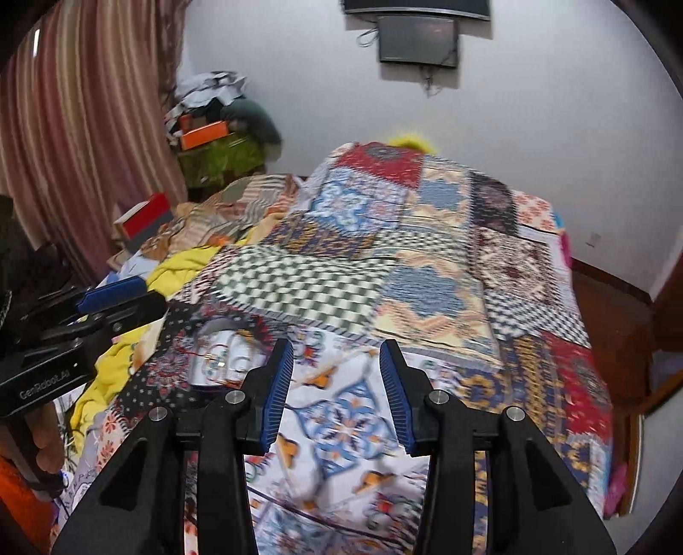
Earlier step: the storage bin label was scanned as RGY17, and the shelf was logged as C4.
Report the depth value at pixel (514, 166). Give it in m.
It's 1.068 m away.
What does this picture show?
It shows a bedroom with a bed under a colourful patchwork cover, seen from behind the two dark fingers of a gripper.
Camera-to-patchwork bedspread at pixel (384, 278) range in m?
Roughly 0.375 m.
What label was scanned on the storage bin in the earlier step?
RGY17
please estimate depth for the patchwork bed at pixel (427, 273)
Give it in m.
The patchwork bed at pixel (427, 273) sits about 0.411 m away.
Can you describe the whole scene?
A bed with a patchwork-patterned cover fills the middle of a room with pale walls, and two black gripper fingers with blue inner pads reach in from the bottom. Striped curtains hang on the left near a pile of cloth and other items, and part of another black device marked GenRobot.AI is at the left edge. Dark screen-like panels are mounted high on the far wall.
